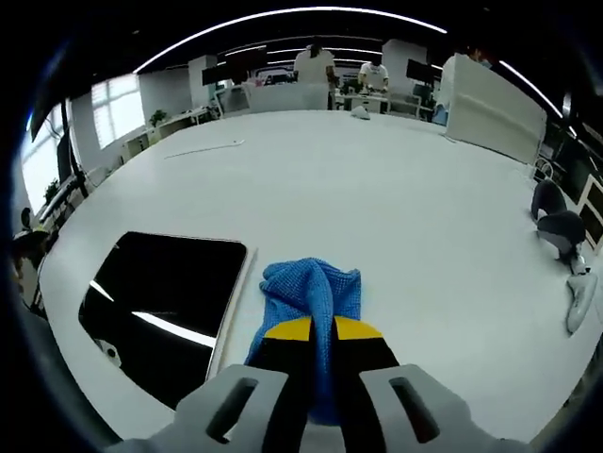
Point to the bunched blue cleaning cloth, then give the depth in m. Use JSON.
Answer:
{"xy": [315, 289], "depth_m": 0.116}

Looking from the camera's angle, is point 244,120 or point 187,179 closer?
point 187,179

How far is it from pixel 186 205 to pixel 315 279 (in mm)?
234

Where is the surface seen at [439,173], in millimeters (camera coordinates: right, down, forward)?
(243, -108, 315)

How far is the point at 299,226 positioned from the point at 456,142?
740 mm

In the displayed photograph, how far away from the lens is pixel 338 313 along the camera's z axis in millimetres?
119

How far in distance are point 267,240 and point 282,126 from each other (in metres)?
0.508

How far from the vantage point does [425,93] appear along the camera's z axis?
7.750 ft

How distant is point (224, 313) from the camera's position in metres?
0.125

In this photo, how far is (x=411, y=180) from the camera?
0.284 meters

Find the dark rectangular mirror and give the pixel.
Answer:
(161,293)

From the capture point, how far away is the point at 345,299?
124 millimetres

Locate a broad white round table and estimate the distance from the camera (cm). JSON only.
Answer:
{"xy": [396, 198], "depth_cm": 24.4}

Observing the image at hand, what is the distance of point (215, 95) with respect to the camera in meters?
1.676

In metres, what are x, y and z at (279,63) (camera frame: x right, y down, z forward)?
(-0.928, -4.566, 3.992)

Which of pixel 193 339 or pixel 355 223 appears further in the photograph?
pixel 355 223

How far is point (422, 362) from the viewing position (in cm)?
9.8

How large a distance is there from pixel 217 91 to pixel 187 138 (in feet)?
5.471

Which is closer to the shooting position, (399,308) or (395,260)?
(399,308)

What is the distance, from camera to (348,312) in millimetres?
121
